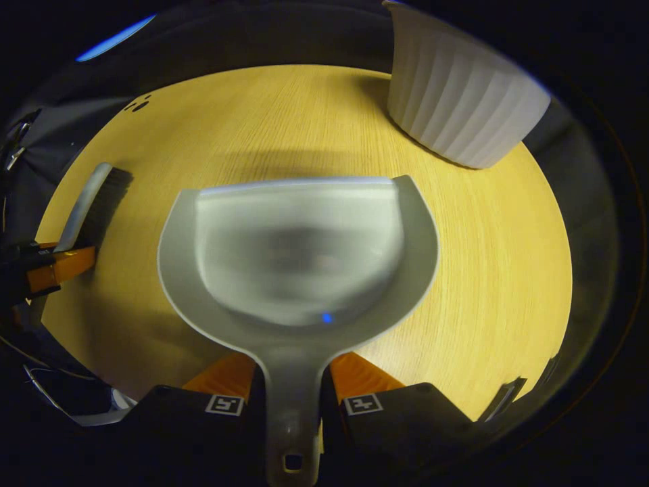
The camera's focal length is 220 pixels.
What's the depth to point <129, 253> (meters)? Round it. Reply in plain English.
Point <129, 253> is at a depth of 0.15 m.
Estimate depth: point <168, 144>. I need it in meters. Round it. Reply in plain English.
The camera's distance to point <168, 144> comes out to 0.20 m.
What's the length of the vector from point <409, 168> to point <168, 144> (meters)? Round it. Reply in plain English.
Point <168, 144> lies at a distance from point <409, 168> of about 0.30 m.
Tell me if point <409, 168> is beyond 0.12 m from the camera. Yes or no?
Yes
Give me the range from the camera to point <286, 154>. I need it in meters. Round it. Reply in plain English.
The camera depth at point <286, 154> is 0.20 m.
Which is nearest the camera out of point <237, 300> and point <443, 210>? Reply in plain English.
Of point <443, 210> and point <237, 300>, the one nearer the lens is point <237, 300>.
